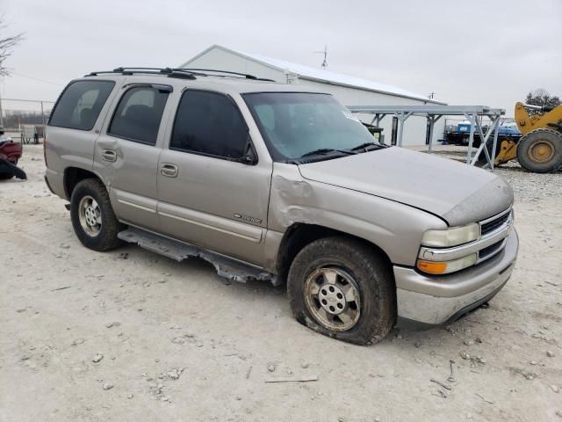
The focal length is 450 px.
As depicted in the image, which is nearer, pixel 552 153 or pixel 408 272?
pixel 408 272

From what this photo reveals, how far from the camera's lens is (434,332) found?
139 inches

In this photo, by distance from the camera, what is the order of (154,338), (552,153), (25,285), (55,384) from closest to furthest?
(55,384) < (154,338) < (25,285) < (552,153)

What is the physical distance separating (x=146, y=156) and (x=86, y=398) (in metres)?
2.27

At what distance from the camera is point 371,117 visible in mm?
26406

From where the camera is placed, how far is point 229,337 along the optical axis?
337cm

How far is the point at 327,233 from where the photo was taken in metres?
3.37

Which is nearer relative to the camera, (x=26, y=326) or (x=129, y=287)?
(x=26, y=326)

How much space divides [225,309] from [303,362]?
1016 millimetres

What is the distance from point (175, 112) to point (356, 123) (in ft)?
5.72

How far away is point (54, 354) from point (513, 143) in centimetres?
1629

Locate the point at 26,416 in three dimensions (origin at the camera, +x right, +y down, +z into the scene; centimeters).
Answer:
(-142, 115, 249)

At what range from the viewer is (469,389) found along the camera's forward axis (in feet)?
9.29

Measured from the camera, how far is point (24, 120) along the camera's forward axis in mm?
19719

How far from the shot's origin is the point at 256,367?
299cm

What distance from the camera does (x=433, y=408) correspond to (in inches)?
104

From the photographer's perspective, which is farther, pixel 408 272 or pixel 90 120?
pixel 90 120

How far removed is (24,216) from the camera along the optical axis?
21.6 feet

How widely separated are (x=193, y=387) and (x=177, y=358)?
1.16ft

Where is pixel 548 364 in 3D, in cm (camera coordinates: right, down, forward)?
(187, 107, 311)

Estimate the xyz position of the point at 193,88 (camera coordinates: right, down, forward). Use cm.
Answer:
(-79, -111, 403)

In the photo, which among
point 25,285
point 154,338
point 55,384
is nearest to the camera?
point 55,384

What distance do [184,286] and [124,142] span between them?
1.55m
